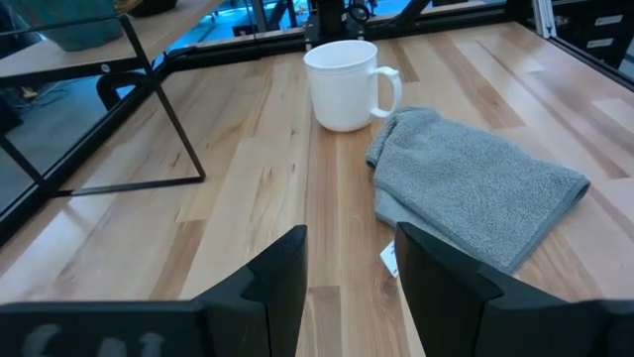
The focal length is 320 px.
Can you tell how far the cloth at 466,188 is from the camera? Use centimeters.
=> Approx. 29.2cm.
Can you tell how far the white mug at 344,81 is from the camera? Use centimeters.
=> Approx. 35.7cm.
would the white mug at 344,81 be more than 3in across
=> Yes.
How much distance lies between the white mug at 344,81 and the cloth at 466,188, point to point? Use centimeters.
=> Approx. 17.2cm.
